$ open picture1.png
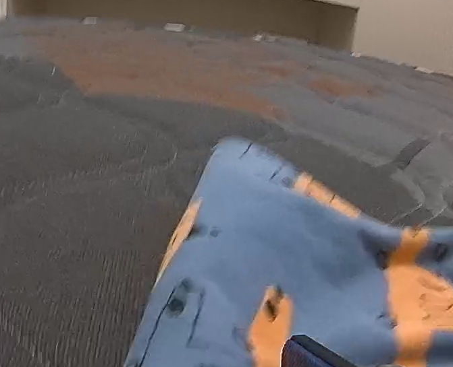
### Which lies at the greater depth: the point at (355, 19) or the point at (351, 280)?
the point at (355, 19)

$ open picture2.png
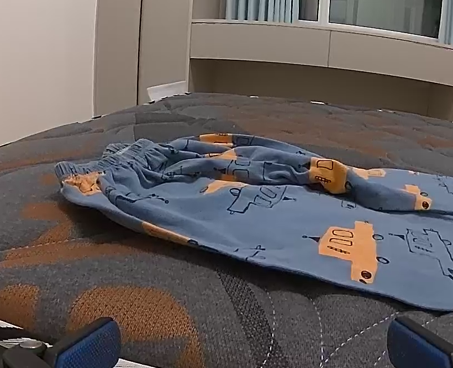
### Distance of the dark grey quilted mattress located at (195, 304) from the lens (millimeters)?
207mm

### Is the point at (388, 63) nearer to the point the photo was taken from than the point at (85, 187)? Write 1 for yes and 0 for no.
0

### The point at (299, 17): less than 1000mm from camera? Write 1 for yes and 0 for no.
0

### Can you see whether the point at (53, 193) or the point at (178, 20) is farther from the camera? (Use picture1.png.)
the point at (178, 20)

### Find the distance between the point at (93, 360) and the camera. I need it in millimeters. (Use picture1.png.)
184mm

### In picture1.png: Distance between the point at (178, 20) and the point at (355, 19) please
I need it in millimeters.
779mm

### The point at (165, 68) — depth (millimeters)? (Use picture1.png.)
779mm

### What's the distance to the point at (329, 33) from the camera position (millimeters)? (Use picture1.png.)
2136mm

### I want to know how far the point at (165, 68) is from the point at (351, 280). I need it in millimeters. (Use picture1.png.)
624mm

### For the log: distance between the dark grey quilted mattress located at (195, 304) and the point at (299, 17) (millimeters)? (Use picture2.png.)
2562mm

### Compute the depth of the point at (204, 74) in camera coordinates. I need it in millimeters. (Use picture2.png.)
2236mm

